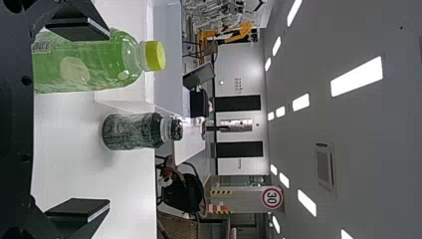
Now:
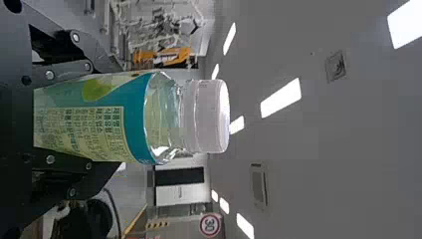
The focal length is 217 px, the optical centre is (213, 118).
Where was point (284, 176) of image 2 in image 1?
[354, 159]
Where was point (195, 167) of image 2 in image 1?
[254, 141]
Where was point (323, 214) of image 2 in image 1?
[402, 203]
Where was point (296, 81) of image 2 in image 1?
[377, 59]
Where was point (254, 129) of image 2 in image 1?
[320, 107]
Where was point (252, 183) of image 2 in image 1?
[316, 162]
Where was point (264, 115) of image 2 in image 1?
[335, 93]
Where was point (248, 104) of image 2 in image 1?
[316, 81]
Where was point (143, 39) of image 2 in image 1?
[206, 19]
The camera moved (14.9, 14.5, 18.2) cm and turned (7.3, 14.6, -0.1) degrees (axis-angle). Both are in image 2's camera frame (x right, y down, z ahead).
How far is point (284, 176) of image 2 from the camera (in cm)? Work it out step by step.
Match in image 1: (354, 159)
Lens distortion: small
Without the rotation = (354, 159) rotated by (-7.3, -14.6, 0.1) degrees = (288, 182)
Shift in y = 182 − 176 = 6 px, too small to triangulate
Depth by eye ≈ 312.5 cm
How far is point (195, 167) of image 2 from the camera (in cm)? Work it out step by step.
Match in image 1: (254, 141)
Lens distortion: small
Without the rotation = (254, 141) rotated by (-7.3, -14.6, 0.1) degrees = (198, 169)
Shift in x = 198 − 195 = 3 px, too small to triangulate
Depth by eye ≈ 846.2 cm
